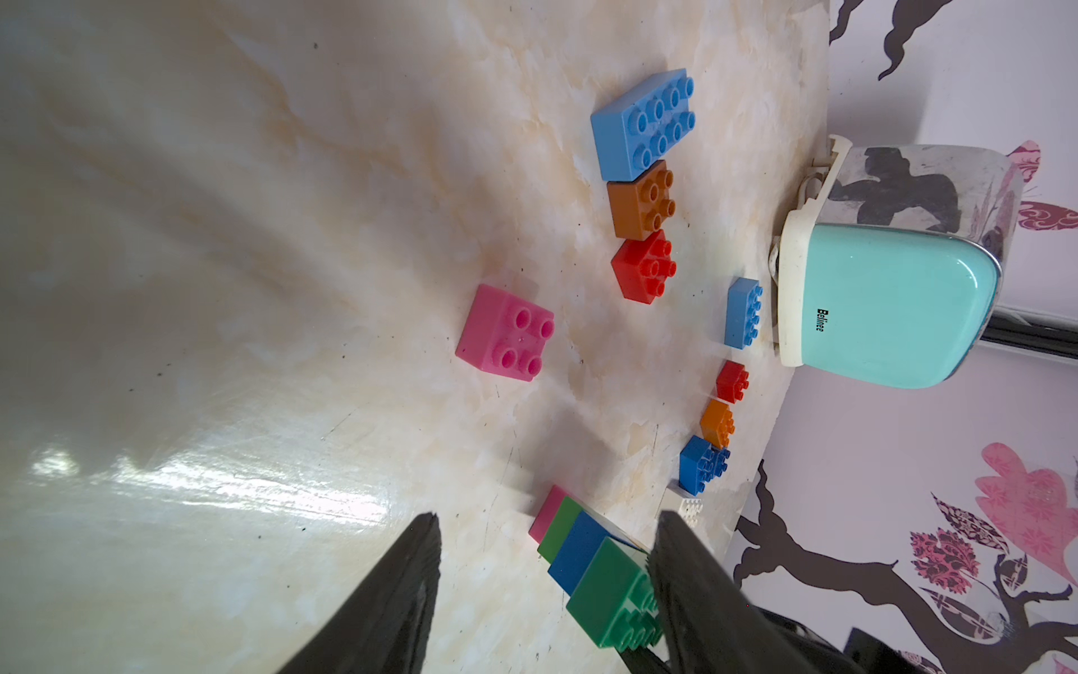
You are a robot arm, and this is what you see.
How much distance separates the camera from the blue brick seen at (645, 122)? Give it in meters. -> 0.177 meters
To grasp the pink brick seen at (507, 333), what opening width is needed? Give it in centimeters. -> 3.5 centimeters
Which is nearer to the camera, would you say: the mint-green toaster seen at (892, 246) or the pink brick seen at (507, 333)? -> the pink brick
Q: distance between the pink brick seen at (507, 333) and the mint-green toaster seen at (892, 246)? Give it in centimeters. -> 43.6 centimeters
